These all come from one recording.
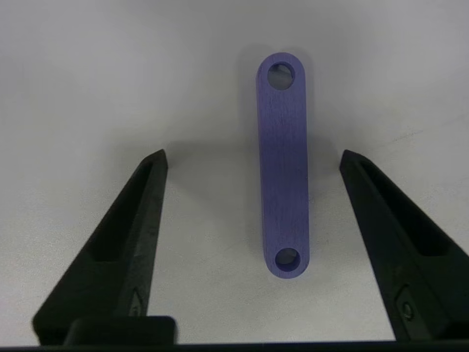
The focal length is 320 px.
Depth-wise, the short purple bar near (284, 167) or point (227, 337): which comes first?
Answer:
The short purple bar near (284, 167)
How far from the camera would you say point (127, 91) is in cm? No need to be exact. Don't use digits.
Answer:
Twelve centimetres
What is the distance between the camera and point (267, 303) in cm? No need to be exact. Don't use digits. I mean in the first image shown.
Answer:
Fourteen centimetres
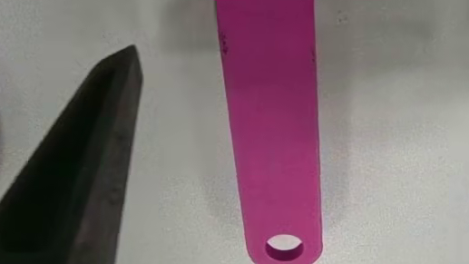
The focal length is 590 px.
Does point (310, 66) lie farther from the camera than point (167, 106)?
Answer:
No
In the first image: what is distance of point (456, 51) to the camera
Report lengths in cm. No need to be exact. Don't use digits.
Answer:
Twelve centimetres
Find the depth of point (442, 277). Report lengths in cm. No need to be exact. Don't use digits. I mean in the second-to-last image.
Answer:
Seven centimetres
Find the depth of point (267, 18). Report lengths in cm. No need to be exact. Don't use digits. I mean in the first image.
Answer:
Twelve centimetres
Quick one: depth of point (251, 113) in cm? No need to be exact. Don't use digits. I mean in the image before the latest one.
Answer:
Thirteen centimetres
